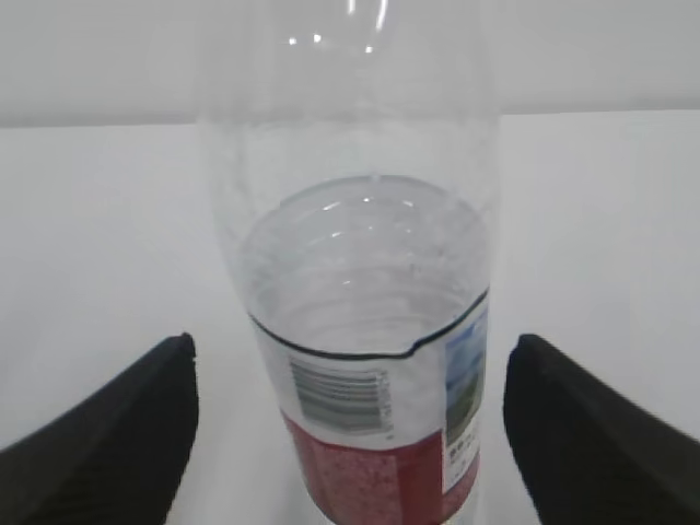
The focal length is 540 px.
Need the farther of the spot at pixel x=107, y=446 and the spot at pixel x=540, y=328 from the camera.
spot at pixel x=540, y=328
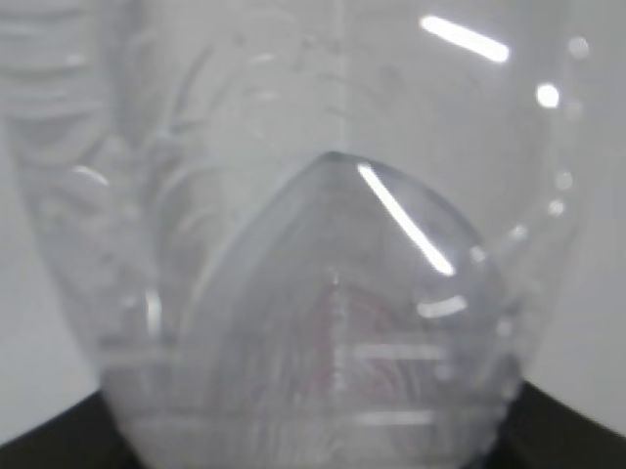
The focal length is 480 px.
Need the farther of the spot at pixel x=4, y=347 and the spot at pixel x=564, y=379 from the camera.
spot at pixel x=564, y=379
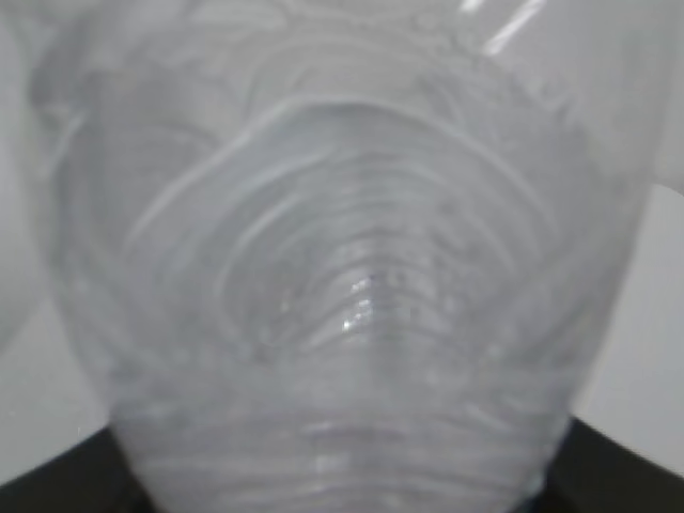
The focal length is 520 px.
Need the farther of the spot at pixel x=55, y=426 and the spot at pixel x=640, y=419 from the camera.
spot at pixel x=640, y=419
